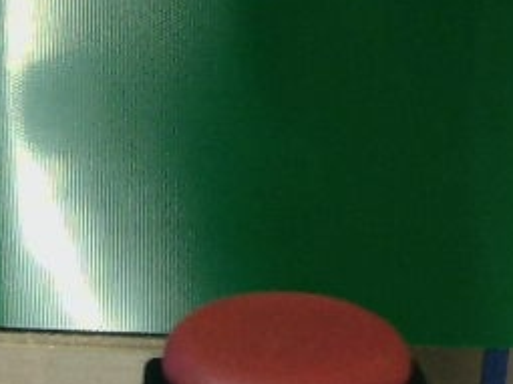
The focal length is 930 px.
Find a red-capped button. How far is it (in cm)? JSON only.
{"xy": [282, 364], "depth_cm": 13.5}
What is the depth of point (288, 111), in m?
0.28
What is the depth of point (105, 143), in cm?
27.9
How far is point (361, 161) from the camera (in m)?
0.28
